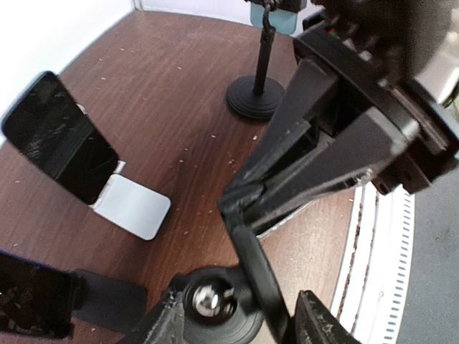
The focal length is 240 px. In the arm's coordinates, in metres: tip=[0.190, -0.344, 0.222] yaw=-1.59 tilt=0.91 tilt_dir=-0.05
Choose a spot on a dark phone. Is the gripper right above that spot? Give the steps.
Dark phone: pixel (45, 125)
Going straight down, the gripper lands at: (238, 304)
Gap right in the picture ≈ -0.168 m
Gap up in the picture ≈ 0.120 m
Picture right, in the arm's axes = (cos(yaw), sin(yaw)) = (cos(-1.59), sin(-1.59)) = (-0.019, -1.000)
Picture up, in the arm's axes = (-sin(yaw), cos(yaw)) = (1.000, -0.019)
Move = gap right × picture right + gap up × picture up = -0.168 × (-0.019, -1.000) + 0.120 × (1.000, -0.019) = (0.123, 0.166) m
New position = tip + move = (0.190, -0.344) + (0.123, 0.166) = (0.313, -0.178) m
Distance to move = √(0.123² + 0.166²) = 0.207 m
Lined up (within 0.02 m)? 0.207 ≥ 0.02, so no
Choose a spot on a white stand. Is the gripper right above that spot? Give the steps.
White stand: pixel (131, 206)
Going straight down, the gripper lands at: (238, 304)
Gap right in the picture ≈ -0.144 m
Gap up in the picture ≈ 0.119 m
Picture right, in the arm's axes = (cos(yaw), sin(yaw)) = (cos(-1.59), sin(-1.59)) = (-0.019, -1.000)
Picture up, in the arm's axes = (-sin(yaw), cos(yaw)) = (1.000, -0.019)
Move = gap right × picture right + gap up × picture up = -0.144 × (-0.019, -1.000) + 0.119 × (1.000, -0.019) = (0.122, 0.142) m
New position = tip + move = (0.190, -0.344) + (0.122, 0.142) = (0.312, -0.202) m
Distance to move = √(0.122² + 0.142²) = 0.187 m
Lined up (within 0.02 m)? 0.187 ≥ 0.02, so no
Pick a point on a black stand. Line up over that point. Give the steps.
Black stand: pixel (254, 96)
Going straight down, the gripper lands at: (238, 304)
Gap right in the picture ≈ 0.035 m
Gap up in the picture ≈ 0.328 m
Picture right, in the arm's axes = (cos(yaw), sin(yaw)) = (cos(-1.59), sin(-1.59)) = (-0.019, -1.000)
Picture up, in the arm's axes = (-sin(yaw), cos(yaw)) = (1.000, -0.019)
Move = gap right × picture right + gap up × picture up = 0.035 × (-0.019, -1.000) + 0.328 × (1.000, -0.019) = (0.327, -0.041) m
New position = tip + move = (0.190, -0.344) + (0.327, -0.041) = (0.517, -0.385) m
Distance to move = √(0.327² + (-0.041)²) = 0.330 m
Lined up before the move (within 0.02 m)? 0.330 ≥ 0.02, so no
